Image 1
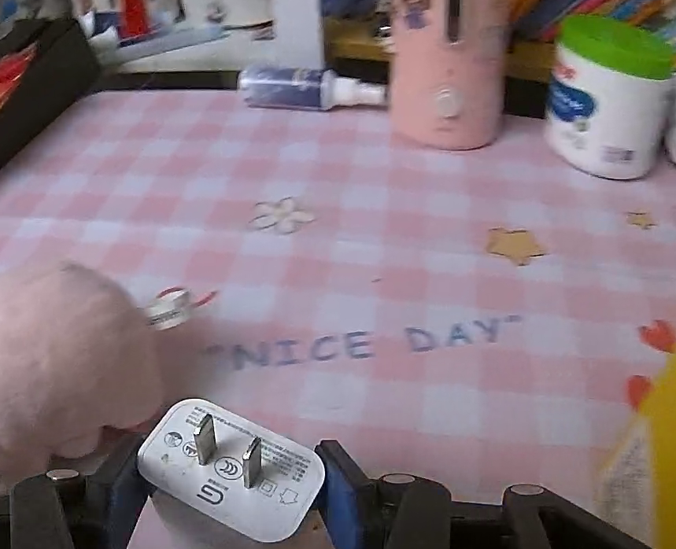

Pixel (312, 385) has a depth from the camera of 26.1 centimeters.
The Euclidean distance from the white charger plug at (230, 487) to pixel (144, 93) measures 48.4 centimeters.
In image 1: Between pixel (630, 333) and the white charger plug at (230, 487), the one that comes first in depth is the white charger plug at (230, 487).
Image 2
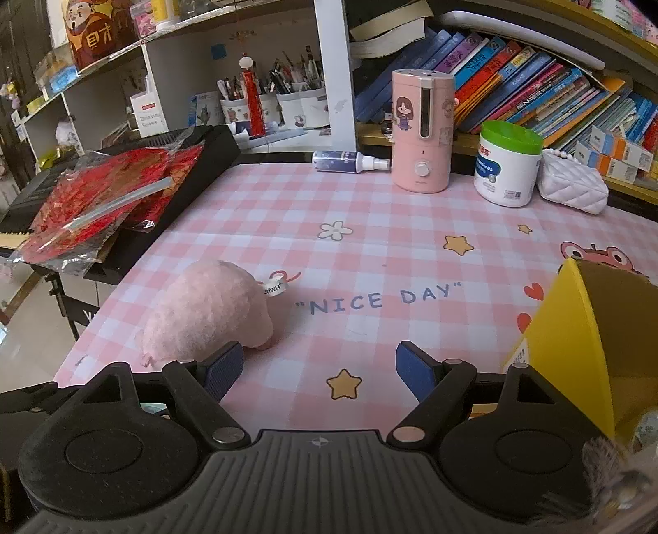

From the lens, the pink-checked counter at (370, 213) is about 37.3 centimeters away.
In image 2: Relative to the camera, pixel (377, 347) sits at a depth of 24.0 centimeters.
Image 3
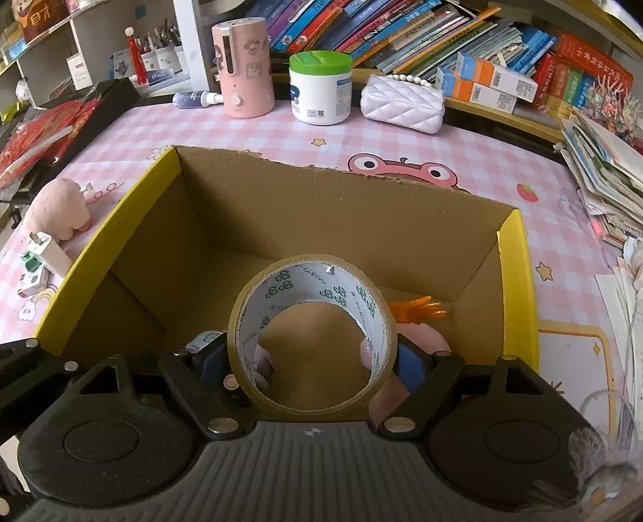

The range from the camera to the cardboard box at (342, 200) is 18.8 centimeters.
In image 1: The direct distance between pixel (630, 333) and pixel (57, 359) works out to 27.7 centimeters.
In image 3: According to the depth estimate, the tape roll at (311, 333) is 23.4 centimeters from the camera.
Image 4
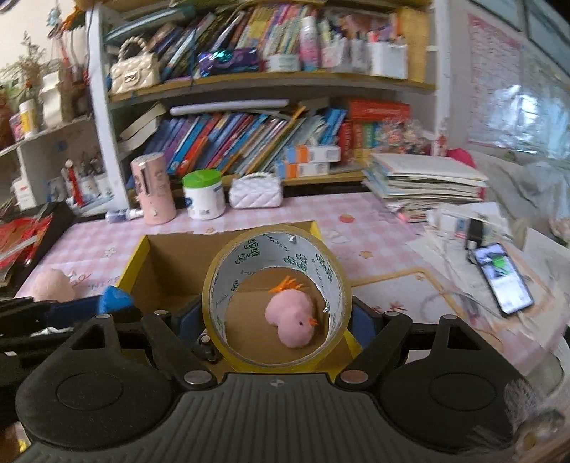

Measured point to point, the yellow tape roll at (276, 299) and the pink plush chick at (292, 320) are 4.1 centimeters apart.
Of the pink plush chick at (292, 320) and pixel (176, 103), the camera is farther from pixel (176, 103).
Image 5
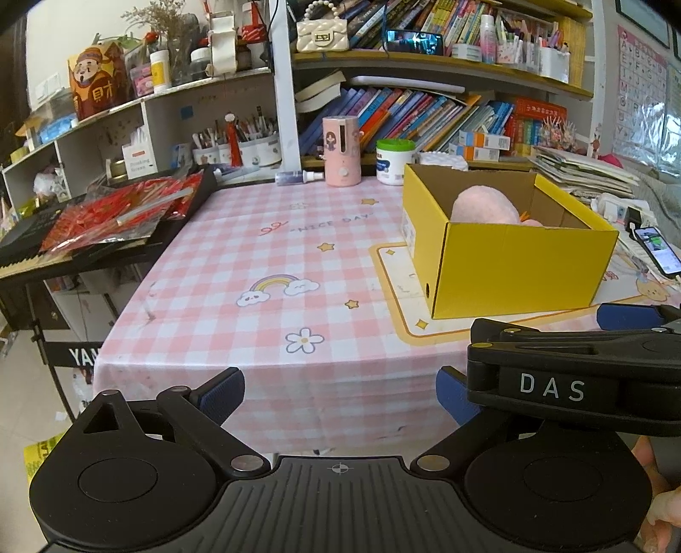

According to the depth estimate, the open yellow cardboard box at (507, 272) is 30.7 centimeters from the camera.
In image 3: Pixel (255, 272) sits 26.7 centimeters from the camera.
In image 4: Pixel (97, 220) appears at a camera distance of 70.7 centimeters.
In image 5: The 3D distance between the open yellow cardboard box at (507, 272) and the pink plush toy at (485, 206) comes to 9.3 centimeters.
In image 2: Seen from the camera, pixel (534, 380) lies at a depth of 7.1 centimeters.
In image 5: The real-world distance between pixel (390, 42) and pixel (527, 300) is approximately 71.8 centimeters.
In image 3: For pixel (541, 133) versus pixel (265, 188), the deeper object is pixel (541, 133).
